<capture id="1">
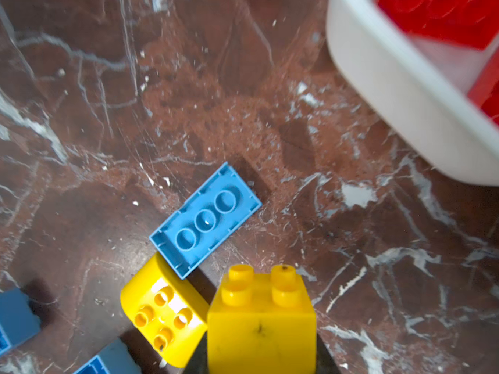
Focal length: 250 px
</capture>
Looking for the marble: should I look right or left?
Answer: left
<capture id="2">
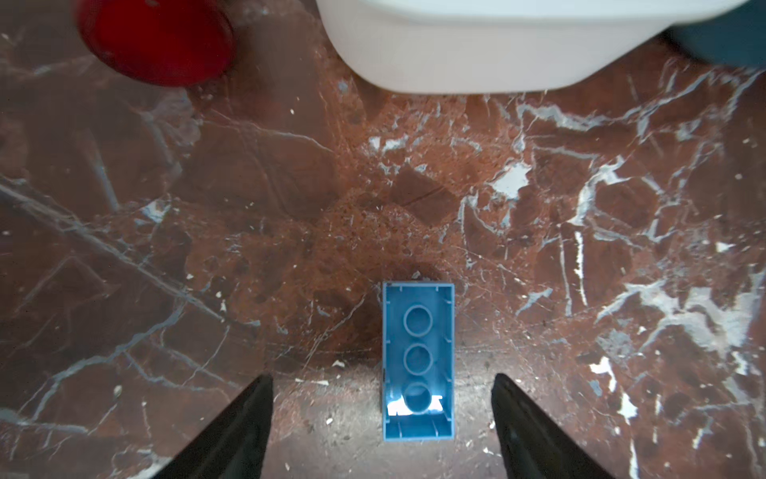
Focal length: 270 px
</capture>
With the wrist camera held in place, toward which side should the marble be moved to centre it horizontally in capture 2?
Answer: right
